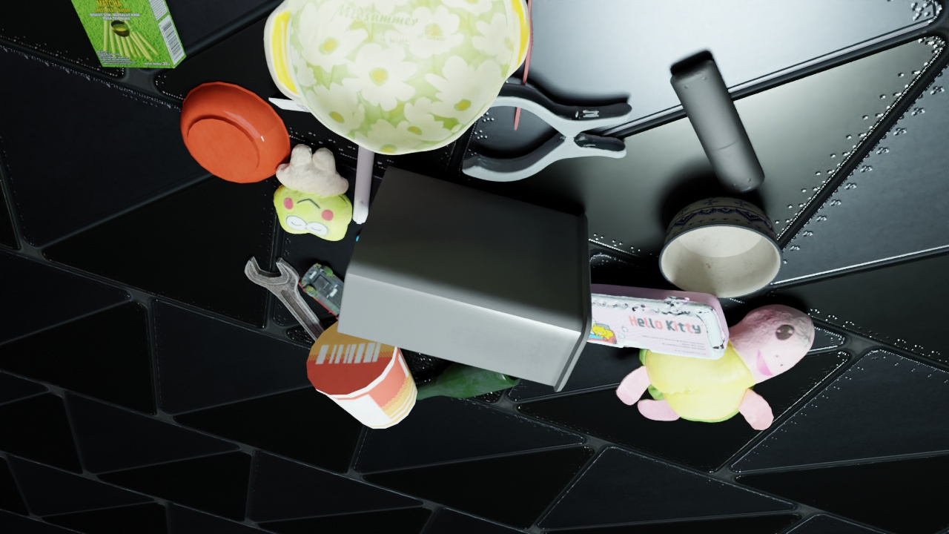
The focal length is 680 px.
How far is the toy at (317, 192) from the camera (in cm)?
75.7
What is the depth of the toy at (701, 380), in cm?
80.5
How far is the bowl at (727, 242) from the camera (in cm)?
69.0
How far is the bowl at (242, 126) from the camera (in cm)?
73.0
